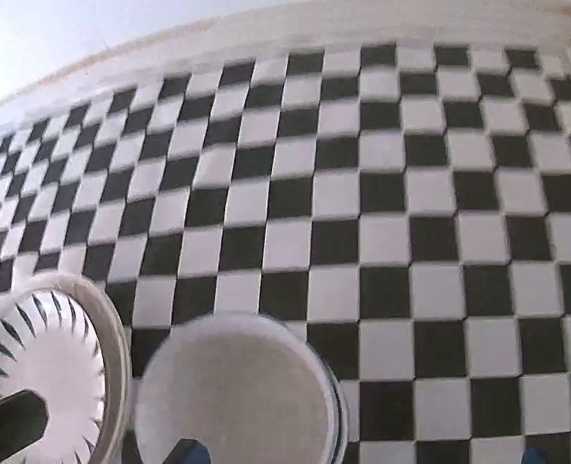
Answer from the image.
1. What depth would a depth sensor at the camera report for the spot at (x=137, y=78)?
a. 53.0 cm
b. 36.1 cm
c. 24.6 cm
a
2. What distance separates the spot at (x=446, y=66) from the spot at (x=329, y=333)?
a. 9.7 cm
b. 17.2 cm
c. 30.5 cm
c
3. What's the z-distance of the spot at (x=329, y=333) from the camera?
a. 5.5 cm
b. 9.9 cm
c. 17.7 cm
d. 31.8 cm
d
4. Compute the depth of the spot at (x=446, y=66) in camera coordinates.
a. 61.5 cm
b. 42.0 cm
b
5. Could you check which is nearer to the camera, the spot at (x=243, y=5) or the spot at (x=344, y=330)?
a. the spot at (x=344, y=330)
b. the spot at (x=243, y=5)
a
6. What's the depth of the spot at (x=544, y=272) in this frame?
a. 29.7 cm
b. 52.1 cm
a
